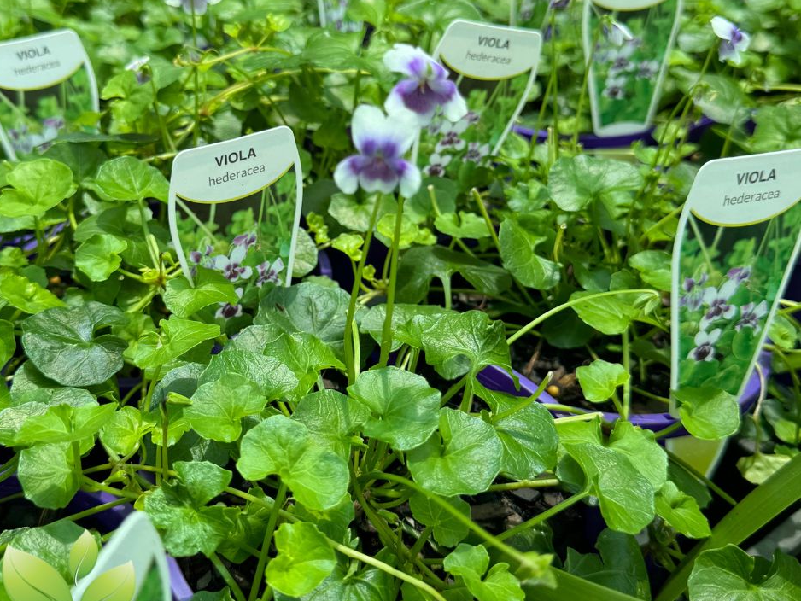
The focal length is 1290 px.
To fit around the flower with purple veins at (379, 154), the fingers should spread twenty-three millimetres.
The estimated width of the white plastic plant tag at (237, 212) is fifty-eight millimetres.
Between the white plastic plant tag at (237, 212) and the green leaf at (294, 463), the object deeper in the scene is the white plastic plant tag.
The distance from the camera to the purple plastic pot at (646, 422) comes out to five hundred thirty-nine millimetres.
